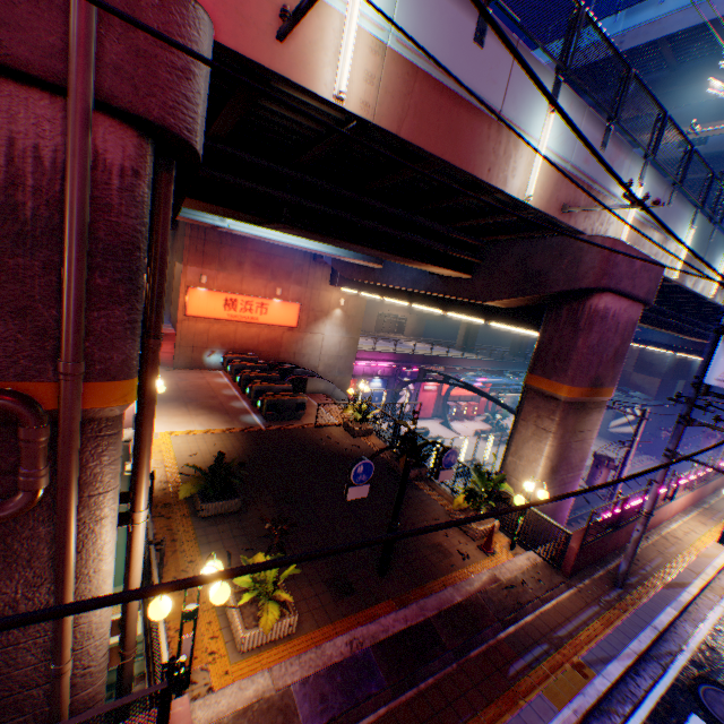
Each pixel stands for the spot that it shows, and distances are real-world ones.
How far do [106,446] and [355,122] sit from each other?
20.1ft

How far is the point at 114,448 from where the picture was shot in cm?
460

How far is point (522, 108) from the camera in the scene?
24.5ft

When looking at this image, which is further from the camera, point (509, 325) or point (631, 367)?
point (631, 367)

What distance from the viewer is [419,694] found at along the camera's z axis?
21.1ft

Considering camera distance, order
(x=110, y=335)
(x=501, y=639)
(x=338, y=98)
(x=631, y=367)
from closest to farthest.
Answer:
(x=110, y=335) < (x=338, y=98) < (x=501, y=639) < (x=631, y=367)

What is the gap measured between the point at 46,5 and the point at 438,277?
12.5m

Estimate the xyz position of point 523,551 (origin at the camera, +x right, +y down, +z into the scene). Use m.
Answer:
(4.73, 5.57, 10.63)

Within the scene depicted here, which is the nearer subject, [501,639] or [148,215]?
[148,215]

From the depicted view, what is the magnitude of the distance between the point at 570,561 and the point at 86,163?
508 inches

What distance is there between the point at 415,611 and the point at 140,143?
9353 millimetres

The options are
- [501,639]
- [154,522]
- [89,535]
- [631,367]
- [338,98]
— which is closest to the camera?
[89,535]

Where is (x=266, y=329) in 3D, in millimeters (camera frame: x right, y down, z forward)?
(-6082, -2051, 23031)

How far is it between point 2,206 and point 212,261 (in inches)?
712

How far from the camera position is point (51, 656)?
4797 mm

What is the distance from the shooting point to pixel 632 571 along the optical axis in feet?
36.1

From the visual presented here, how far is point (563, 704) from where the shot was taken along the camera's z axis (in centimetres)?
673

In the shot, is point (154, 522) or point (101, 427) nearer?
point (101, 427)

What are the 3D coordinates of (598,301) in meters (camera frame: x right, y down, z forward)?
(6.65, -1.70, 10.16)

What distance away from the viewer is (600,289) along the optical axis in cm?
985

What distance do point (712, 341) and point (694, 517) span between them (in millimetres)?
11303

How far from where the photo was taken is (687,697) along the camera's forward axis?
299 inches

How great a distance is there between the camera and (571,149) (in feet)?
28.6
